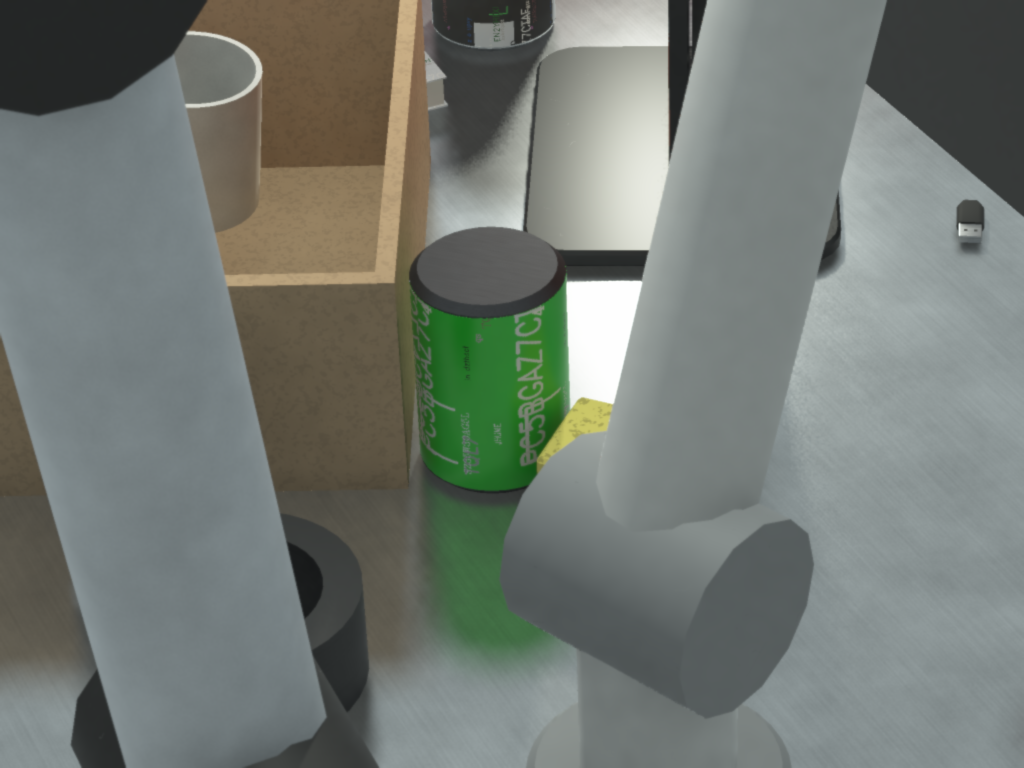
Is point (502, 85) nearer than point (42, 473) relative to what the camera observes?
No

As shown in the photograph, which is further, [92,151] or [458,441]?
[458,441]

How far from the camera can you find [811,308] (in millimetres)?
1607

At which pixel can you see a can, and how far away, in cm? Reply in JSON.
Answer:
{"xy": [489, 355], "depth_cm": 143.7}

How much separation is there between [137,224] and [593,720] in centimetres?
38.1

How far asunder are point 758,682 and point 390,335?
0.302 meters

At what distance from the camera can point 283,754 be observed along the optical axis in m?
1.088

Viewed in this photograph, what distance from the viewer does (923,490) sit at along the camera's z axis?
1.480 meters

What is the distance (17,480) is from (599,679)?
0.390m

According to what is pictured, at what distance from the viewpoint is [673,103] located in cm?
138.4

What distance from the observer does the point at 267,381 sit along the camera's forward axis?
1459 millimetres

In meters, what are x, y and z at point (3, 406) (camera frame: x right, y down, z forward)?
(-0.241, 0.011, 1.470)

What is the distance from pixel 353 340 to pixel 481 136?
0.340 meters

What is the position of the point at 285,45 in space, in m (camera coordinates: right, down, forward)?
(-0.123, -0.184, 1.685)

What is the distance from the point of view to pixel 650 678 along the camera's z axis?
119.0 cm

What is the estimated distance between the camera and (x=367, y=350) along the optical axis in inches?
56.98

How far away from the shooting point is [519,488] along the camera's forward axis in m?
1.485

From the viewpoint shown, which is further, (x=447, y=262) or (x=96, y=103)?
(x=447, y=262)
